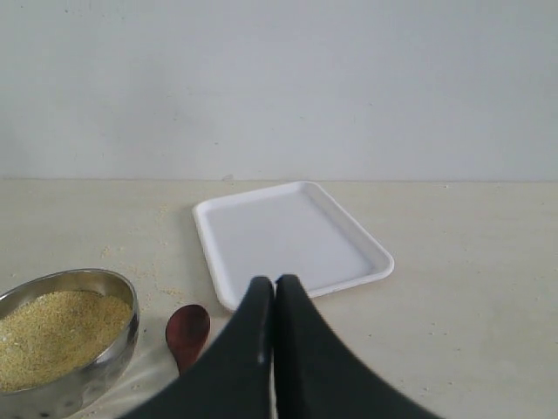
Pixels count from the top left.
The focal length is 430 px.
### How wide is the dark wooden spoon, for grasping purposes in centimetres?
3.9 centimetres.

### Camera-wise, the white tray or the dark wooden spoon, which is closer?
The dark wooden spoon.

### The steel bowl — depth in centimetres?
29.7 centimetres.

